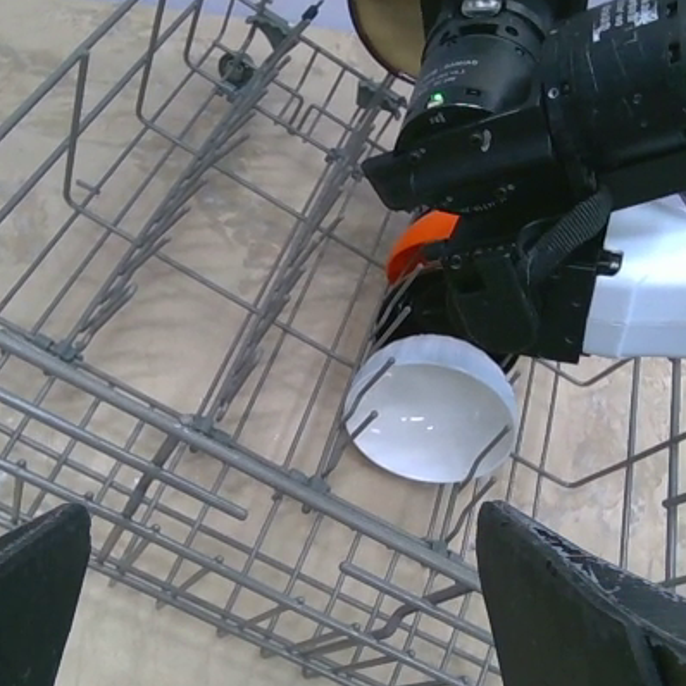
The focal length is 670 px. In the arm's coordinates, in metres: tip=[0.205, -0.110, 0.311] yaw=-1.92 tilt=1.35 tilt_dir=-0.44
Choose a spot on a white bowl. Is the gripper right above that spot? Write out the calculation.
White bowl: at (442, 402)
Spot straight below the gripper: (112, 675)
Error right in the picture ≈ 0.188 m
Error up in the picture ≈ 0.175 m
Picture right, in the arm's axes = (cos(yaw), sin(yaw)) = (cos(-1.92), sin(-1.92)) = (-0.342, -0.940)
Picture up, in the arm's axes = (-sin(yaw), cos(yaw)) = (0.940, -0.342)
Move = error right * picture right + error up * picture up = 0.188 * (-0.342, -0.940) + 0.175 * (0.940, -0.342) = (0.100, -0.237) m
Target = tip + move = (0.205, -0.110) + (0.100, -0.237) = (0.305, -0.347) m
Distance to move = sqrt(0.100^2 + (-0.237)^2) = 0.257 m
Lined up (within 0.02 m)? 0.257 >= 0.02, so no
